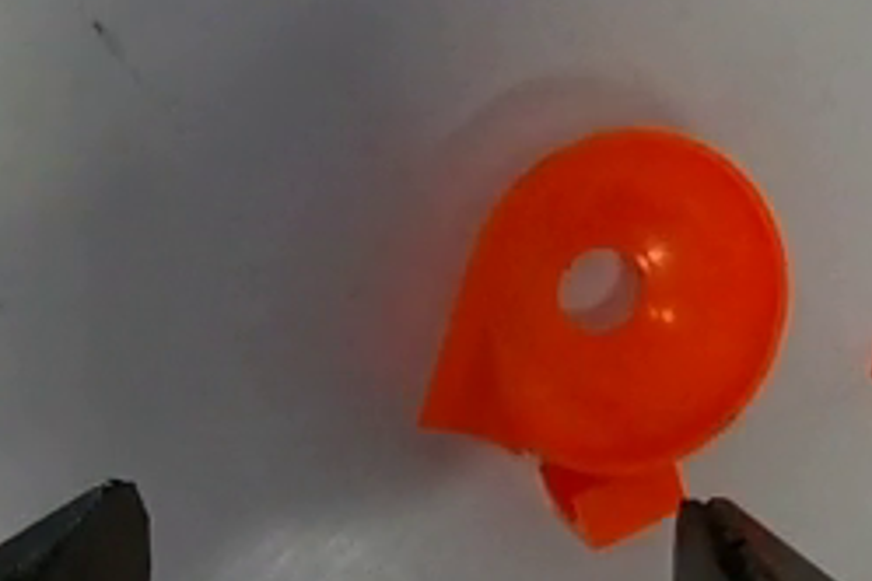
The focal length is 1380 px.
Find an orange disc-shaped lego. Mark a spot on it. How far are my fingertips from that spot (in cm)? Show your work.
Where the fingertips would meet: pixel (406, 522), depth ≈ 14.9 cm
Orange disc-shaped lego: pixel (625, 386), depth ≈ 19.4 cm
Forward = object depth - fingertip depth = 19.4 - 14.9 = 4.5 cm
Right of the fingertips ≈ 2.9 cm
Down from the fingertips ≈ -1.4 cm
Straight-line distance = sqrt(forward^2 + right^2 + down^2) = sqrt(4.5^2 + 2.9^2 + (-1.4)^2) = 5.5 cm
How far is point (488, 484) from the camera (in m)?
0.207
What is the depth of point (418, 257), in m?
0.197
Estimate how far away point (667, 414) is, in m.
0.195
